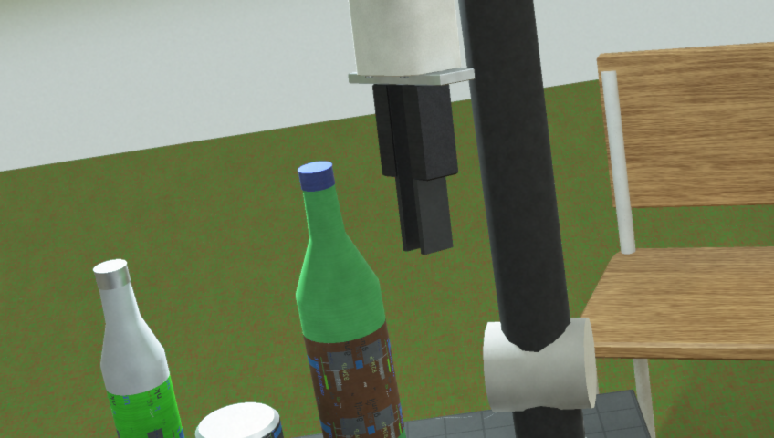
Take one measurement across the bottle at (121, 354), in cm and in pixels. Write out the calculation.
Physical size ≈ 5.4 cm
Endpoints: (101, 359), (160, 345)
Size in pixels = sqrt((160 - 101)^2 + (359 - 345)^2) = 61 px
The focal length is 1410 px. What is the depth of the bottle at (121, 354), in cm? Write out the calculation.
Depth = focal length * physical size / size in pixels = 1410 * 5.4 / 61 = 124.8 cm
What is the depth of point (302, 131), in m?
5.624
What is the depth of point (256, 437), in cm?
118.6
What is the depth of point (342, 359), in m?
1.243
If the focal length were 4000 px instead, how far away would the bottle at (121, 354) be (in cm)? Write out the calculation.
Depth = focal length * physical size / size in pixels = 4000 * 5.4 / 61 = 354.1 cm
